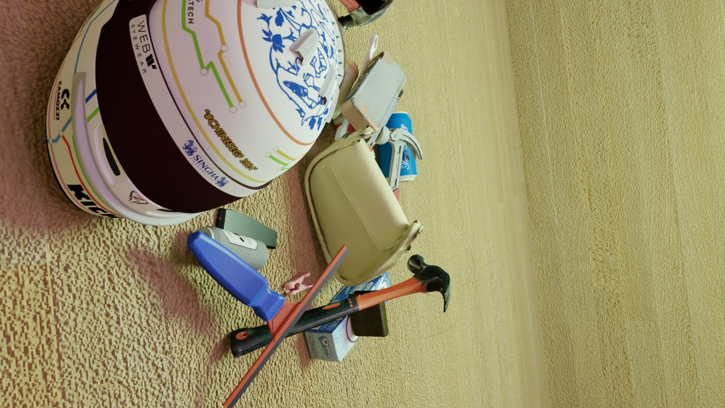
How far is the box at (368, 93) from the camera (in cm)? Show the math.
Edges: (398, 64), (354, 129)
True size across the line of sight ≈ 14.2 cm
Size in pixels = √((398 - 354)² + (129 - 64)²) = 78 px
Focal length ≈ 520 px
Depth = focal length · true size / size in pixels = 520 · 14.2 / 78 = 94.7 cm
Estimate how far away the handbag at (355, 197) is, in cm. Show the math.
Edges: (325, 148), (388, 269)
True size across the line of sight ≈ 22.7 cm
Size in pixels = √((388 - 325)² + (269 - 148)²) = 136 px
Depth = focal length · true size / size in pixels = 520 · 22.7 / 136 = 86.8 cm
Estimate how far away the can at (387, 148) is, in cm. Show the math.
Edges: (394, 112), (401, 181)
True size across the line of sight ≈ 15.0 cm
Size in pixels = √((401 - 394)² + (181 - 112)²) = 69 px
Depth = focal length · true size / size in pixels = 520 · 15.0 / 69 = 113.0 cm
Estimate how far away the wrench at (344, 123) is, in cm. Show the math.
Edges: (372, 35), (343, 135)
True size across the line of sight ≈ 19.3 cm
Size in pixels = √((372 - 343)² + (135 - 35)²) = 104 px
Depth = focal length · true size / size in pixels = 520 · 19.3 / 104 = 96.5 cm
